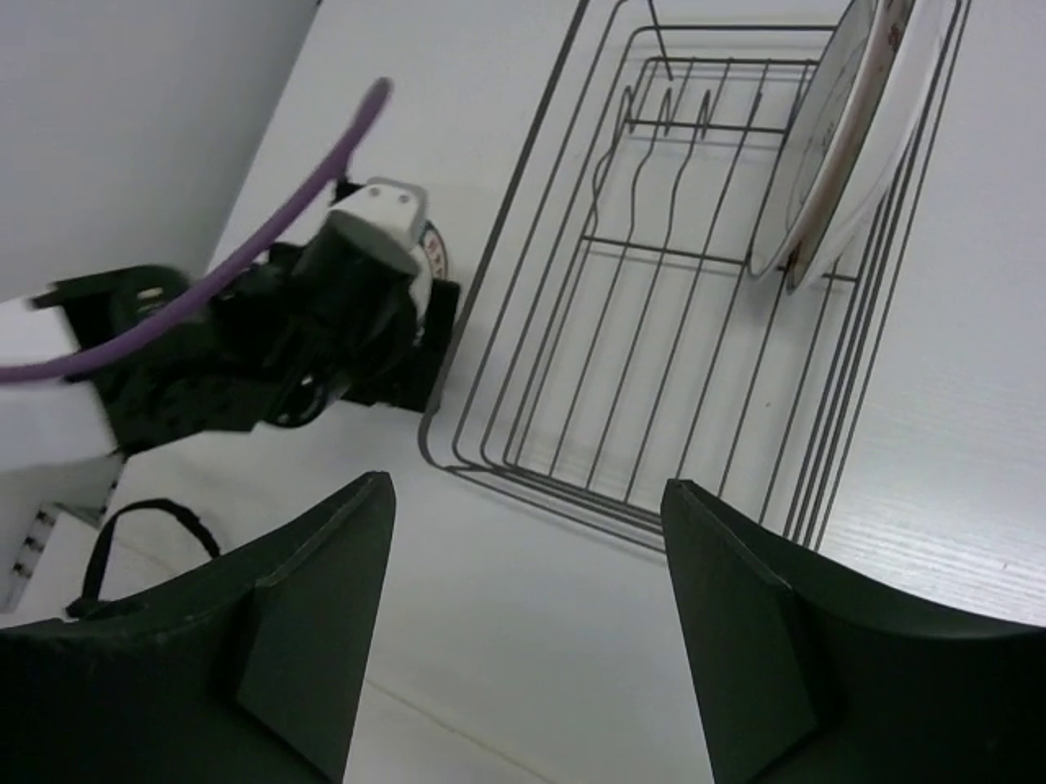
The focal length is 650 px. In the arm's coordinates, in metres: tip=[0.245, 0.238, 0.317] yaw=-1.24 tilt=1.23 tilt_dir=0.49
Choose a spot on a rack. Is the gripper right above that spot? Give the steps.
Rack: at (623, 360)
Where the gripper would land: (724, 577)
Offset right in the image ≈ -0.058 m
Offset up in the image ≈ 0.164 m
Image right, in the arm's axes = (cos(yaw), sin(yaw)) = (cos(-1.24), sin(-1.24)) = (0.325, -0.946)
Image up, in the arm's axes = (-sin(yaw), cos(yaw)) = (0.946, 0.325)
Move = offset right × image right + offset up × image up = -0.058 × (0.325, -0.946) + 0.164 × (0.946, 0.325) = (0.136, 0.108) m
New position = tip + move = (0.245, 0.238) + (0.136, 0.108) = (0.381, 0.346) m
Distance to move = √(0.136² + 0.108²) = 0.174 m
Lined up (within 0.02 m)? 0.174 ≥ 0.02, so no
